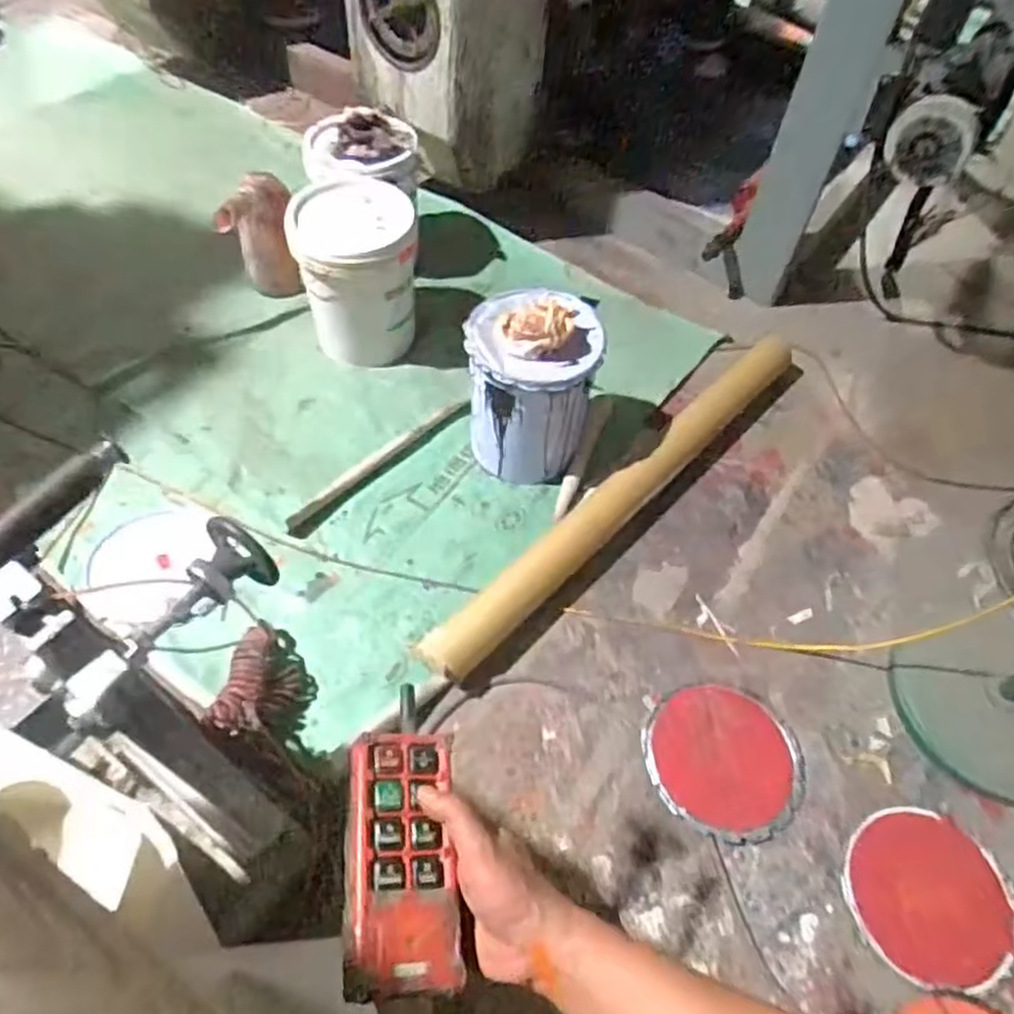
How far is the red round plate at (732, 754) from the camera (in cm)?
143.6
